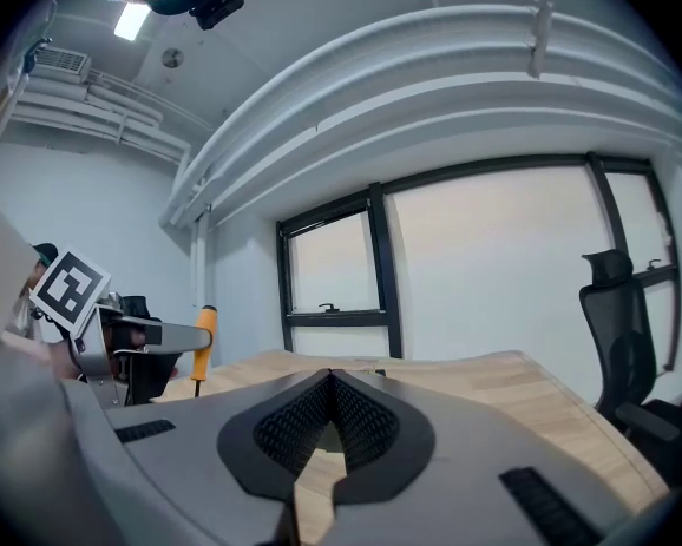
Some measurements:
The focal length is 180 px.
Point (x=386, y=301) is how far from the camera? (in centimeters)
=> approximately 101.6 centimeters
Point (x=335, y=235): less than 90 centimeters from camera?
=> no
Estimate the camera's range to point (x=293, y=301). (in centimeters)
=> approximately 140.8 centimeters
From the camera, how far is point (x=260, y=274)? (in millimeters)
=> approximately 1265 millimeters
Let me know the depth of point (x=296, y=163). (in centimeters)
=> approximately 107.4 centimeters
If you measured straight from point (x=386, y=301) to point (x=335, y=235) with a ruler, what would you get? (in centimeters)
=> approximately 60.0 centimeters
